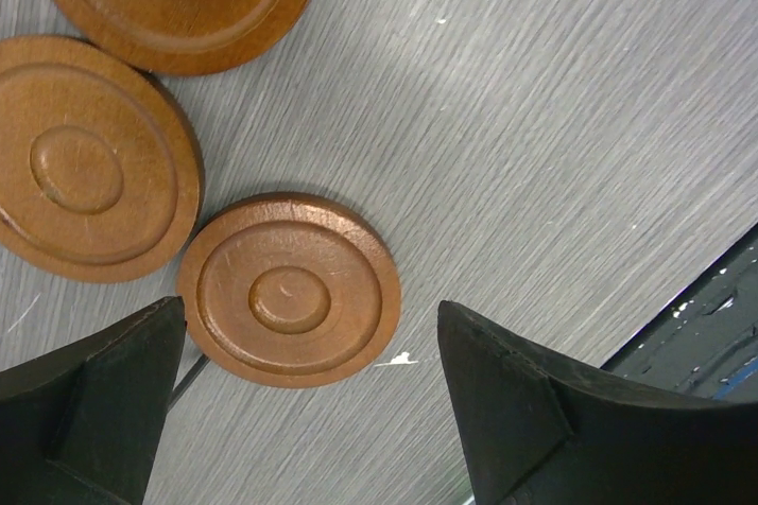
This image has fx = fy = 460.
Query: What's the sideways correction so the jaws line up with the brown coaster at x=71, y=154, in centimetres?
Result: 10.4 cm to the left to line up with the brown coaster at x=71, y=154.
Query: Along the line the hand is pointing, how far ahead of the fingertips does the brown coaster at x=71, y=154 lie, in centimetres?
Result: 7.7 cm along the approach axis.
